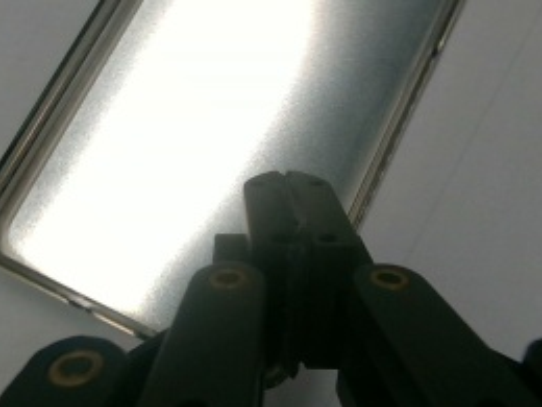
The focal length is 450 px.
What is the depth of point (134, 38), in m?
0.12
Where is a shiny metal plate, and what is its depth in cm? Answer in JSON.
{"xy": [207, 92], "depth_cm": 11.8}
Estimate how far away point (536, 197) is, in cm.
12.1
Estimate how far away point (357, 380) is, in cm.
7.3
